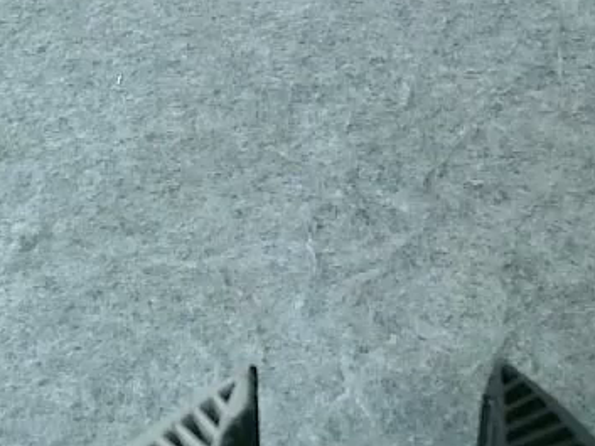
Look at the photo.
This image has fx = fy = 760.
Camera distance of the surface at column 589, row 24?
[A] 8 centimeters
[B] 4 centimeters
[C] 17 centimeters
[D] 35 centimeters
D
Camera distance of the surface at column 521, row 101?
[A] 15 centimeters
[B] 7 centimeters
[C] 4 centimeters
[D] 32 centimeters
D
Camera distance of the surface at column 519, row 138?
[A] 4 centimeters
[B] 15 centimeters
[C] 8 centimeters
[D] 31 centimeters
D
Camera distance of the surface at column 21, row 185?
[A] 16 centimeters
[B] 68 centimeters
[C] 33 centimeters
[D] 8 centimeters
C
Camera distance of the surface at column 582, row 113?
[A] 31 centimeters
[B] 59 centimeters
A
Camera distance of the surface at column 366, row 330?
[A] 45 centimeters
[B] 26 centimeters
B
Along the viewing direction, how far away is the surface at column 373, row 290?
[A] 13 centimeters
[B] 27 centimeters
B
